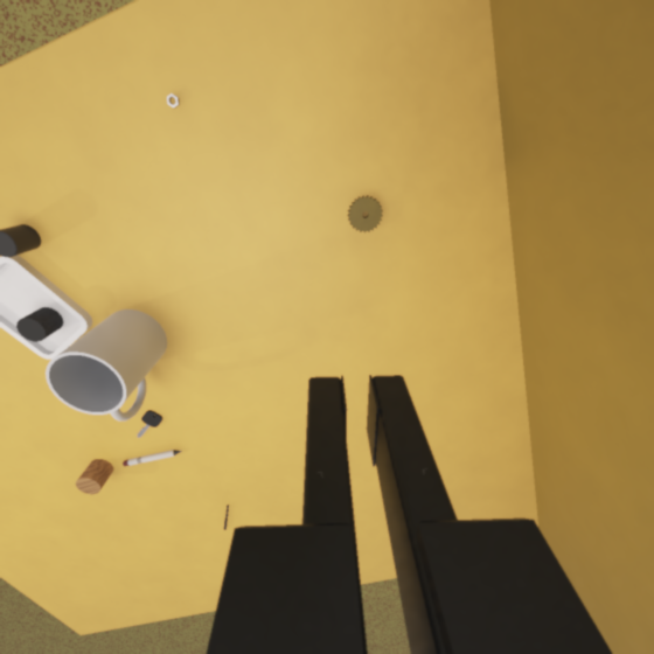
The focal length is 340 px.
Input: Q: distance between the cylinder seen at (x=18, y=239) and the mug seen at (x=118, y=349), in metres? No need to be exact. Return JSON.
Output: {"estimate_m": 0.15}
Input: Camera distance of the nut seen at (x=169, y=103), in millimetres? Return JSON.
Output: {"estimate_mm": 320}
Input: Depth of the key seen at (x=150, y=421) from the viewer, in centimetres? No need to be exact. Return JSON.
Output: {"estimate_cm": 50}
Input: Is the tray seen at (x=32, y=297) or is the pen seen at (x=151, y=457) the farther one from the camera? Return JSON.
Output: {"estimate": "pen"}
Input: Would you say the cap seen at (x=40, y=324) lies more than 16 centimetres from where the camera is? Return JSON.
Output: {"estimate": true}
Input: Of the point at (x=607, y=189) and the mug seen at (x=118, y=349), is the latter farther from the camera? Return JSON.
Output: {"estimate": true}
